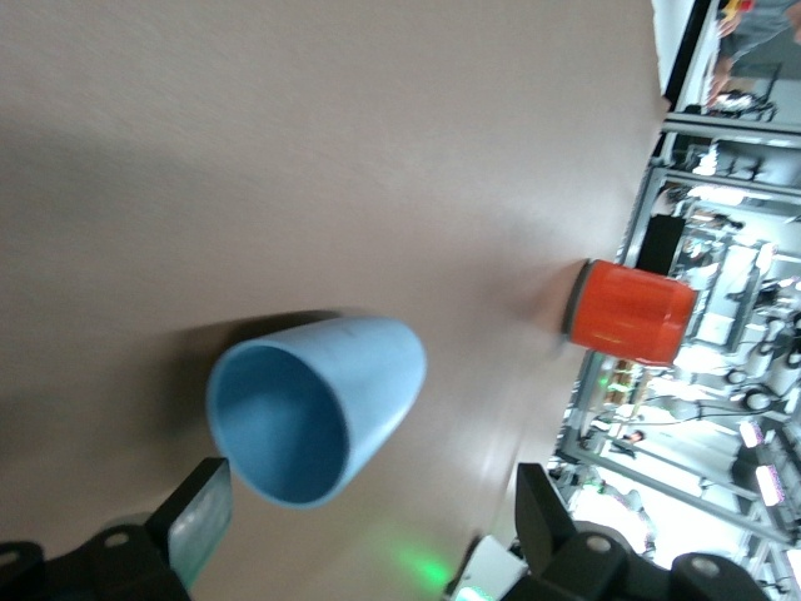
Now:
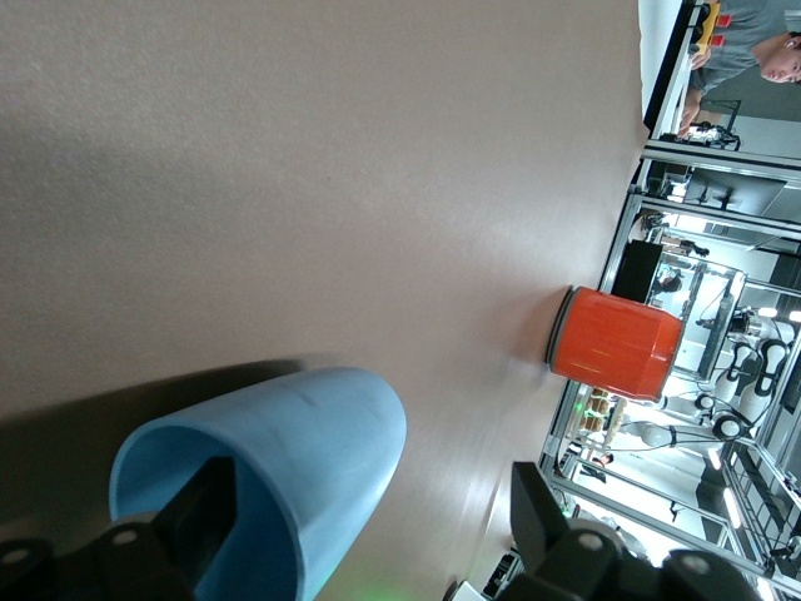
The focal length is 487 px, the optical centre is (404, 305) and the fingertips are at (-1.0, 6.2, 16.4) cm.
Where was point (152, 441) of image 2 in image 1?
[245, 356]
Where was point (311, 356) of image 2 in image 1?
[348, 308]
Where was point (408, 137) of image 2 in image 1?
[424, 127]
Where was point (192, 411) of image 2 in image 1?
[268, 337]
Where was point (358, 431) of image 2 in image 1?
[388, 356]
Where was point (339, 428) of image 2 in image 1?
[374, 353]
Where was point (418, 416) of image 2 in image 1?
[439, 371]
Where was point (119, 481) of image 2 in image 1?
[217, 390]
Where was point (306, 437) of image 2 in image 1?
[349, 358]
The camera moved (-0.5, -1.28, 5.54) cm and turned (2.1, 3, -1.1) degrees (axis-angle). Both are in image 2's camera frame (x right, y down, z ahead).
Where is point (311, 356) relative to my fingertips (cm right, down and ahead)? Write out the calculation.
Same point in image 1: (348, 308)
Lens distortion: small
With the camera's turn undone = (348, 308) rotated by (-2.1, -3, 1.1) degrees = (322, 325)
Parallax in y = 325 - 356 = -31 px
Pixels from centre = 325 - 305 = 20 px
Depth = (focal length × move down - pixels from centre × move ahead) / parallax = (487 × (-1.28) - 20 × 5.54) / (-31) = (-623.36 - 110.8) / (-31) = -734.16 / (-31) = 23.7 cm
Right of the camera = (x - centre x) × depth / focal length = (311 - 404) × 23.7 / 487 = -4.5 cm
Down from the camera = (y - centre y) × depth / focal length = (356 - 305) × 23.7 / 487 = 2.5 cm
From the fingertips = (right, down, depth) - fingertips = (-4.5, 2.5, 23.7) - (-1.0, 6.2, 16.4) = (-3.5, -3.7, 7.3) cm
Is that point where the fingertips would close? no
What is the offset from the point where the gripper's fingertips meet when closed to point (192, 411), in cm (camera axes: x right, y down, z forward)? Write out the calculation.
Same point in image 1: (268, 337)
Lens distortion: small
With the camera's turn undone = (268, 337) rotated by (-2.1, -3, 1.1) degrees = (239, 353)
Parallax in y = 353 - 411 = -58 px
Pixels from centre = 353 - 305 = 48 px
Depth = (focal length × move down - pixels from centre × move ahead) / parallax = (487 × (-1.28) - 48 × 5.54) / (-58) = (-623.36 - 265.92) / (-58) = -889.28 / (-58) = 15.3 cm
Right of the camera = (x - centre x) × depth / focal length = (192 - 404) × 15.3 / 487 = -6.7 cm
Down from the camera = (y - centre y) × depth / focal length = (411 - 305) × 15.3 / 487 = 3.3 cm
From the fingertips = (right, down, depth) - fingertips = (-6.7, 3.3, 15.3) - (-1.0, 6.2, 16.4) = (-5.7, -2.9, -1.1) cm
Is that point where the fingertips would close? no
